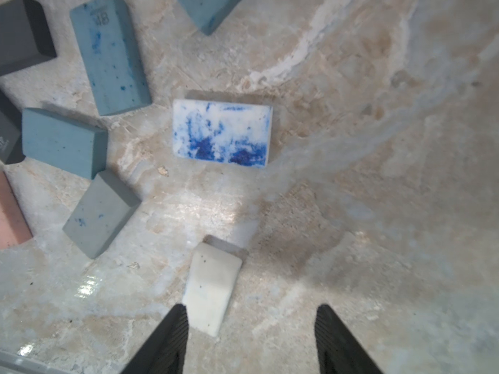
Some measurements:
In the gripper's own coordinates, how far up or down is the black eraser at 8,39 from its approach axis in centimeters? 9.2 centimeters up in the tool frame.
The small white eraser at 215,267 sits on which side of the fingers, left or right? Left, that's it.
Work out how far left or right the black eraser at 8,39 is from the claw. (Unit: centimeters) It's 12.1 centimeters to the left.
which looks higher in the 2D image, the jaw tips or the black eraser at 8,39 In the 2D image, the black eraser at 8,39 appears higher than the jaw tips.
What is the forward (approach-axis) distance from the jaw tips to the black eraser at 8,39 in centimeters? About 7.1 centimeters.
